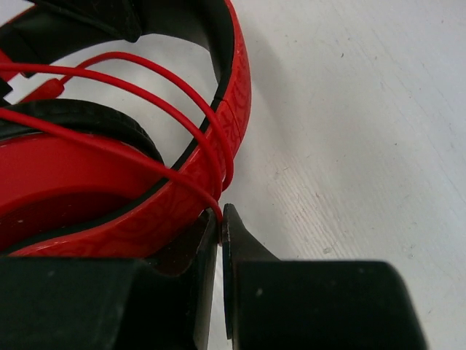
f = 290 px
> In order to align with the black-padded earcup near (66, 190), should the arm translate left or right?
left
